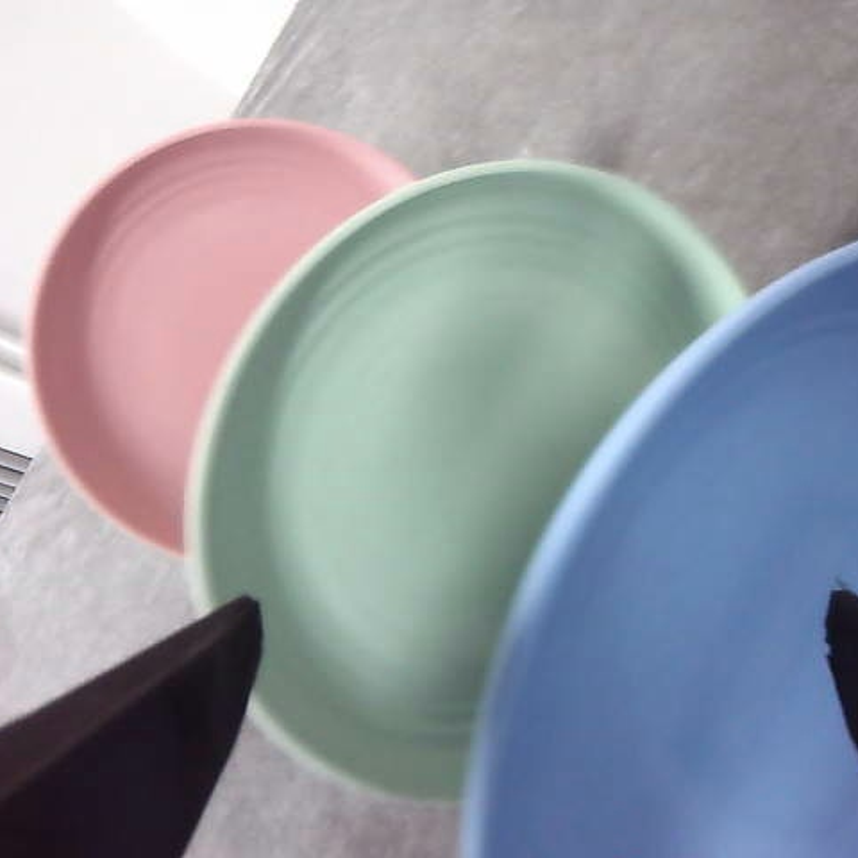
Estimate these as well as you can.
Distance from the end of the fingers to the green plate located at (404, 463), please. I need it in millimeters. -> 132 millimeters
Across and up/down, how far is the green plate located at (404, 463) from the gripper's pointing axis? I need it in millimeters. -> Left: 43 millimeters, down: 28 millimeters
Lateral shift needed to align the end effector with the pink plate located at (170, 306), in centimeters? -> Left: 16.5 centimeters
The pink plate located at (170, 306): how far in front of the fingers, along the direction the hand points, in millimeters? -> 251 millimeters
